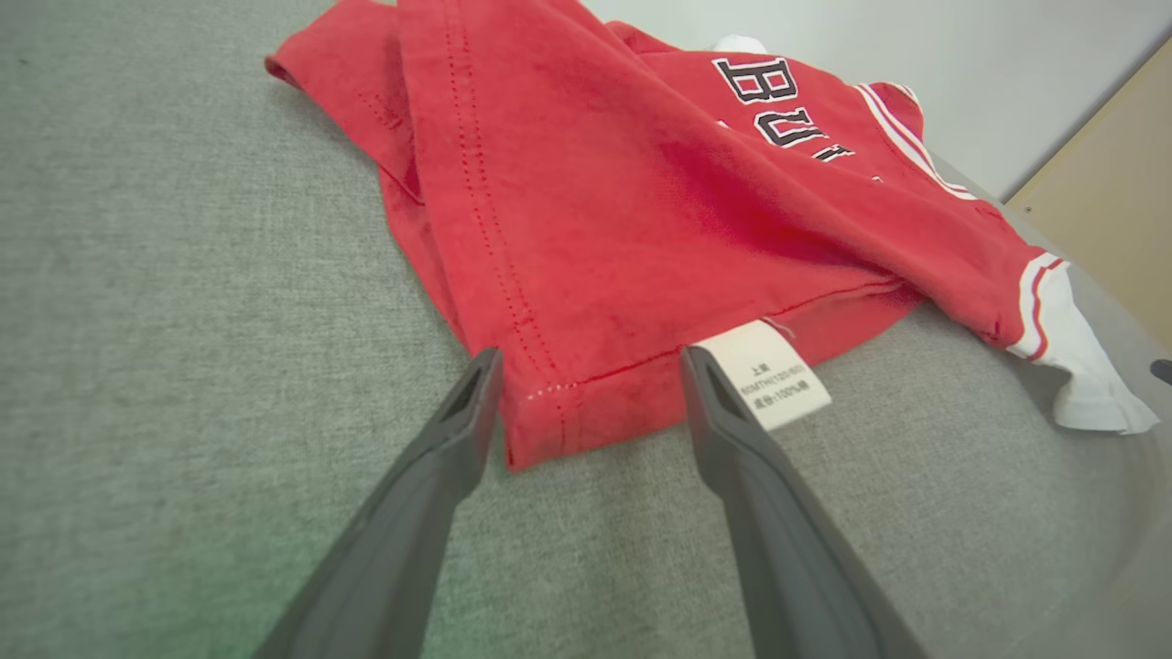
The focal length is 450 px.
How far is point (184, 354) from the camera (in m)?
0.09
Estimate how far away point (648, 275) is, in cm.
13.1
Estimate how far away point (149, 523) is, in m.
0.07
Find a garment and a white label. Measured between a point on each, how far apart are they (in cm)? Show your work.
Garment: at (648, 193), depth ≈ 14.5 cm
White label: at (779, 387), depth ≈ 11.0 cm
Difference in the image plane ≈ 6.4 cm
Depth difference = 14.5 − 11.0 = 3.5 cm
Distance = √(difference in the image plane² + depth difference²) = √(6.4² + 3.5²) = 7.3 cm
